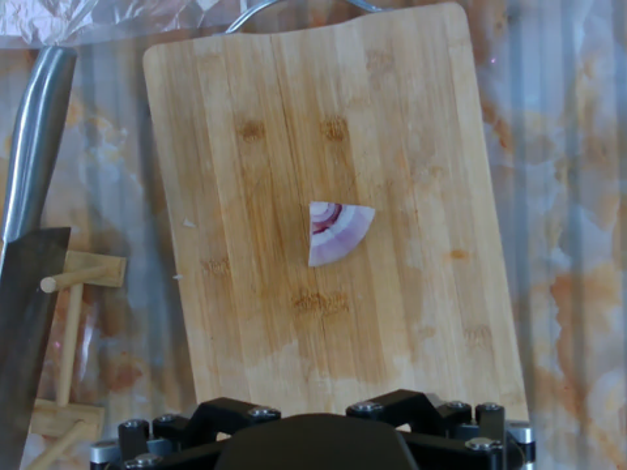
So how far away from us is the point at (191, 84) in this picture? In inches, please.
16.9 inches

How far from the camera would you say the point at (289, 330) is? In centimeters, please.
42.9 centimeters

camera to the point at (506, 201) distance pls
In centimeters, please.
44.9 centimeters

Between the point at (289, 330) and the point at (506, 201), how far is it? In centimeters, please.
19.1 centimeters

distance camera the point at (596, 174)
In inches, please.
17.7 inches

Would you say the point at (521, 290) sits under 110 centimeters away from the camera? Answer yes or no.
Yes

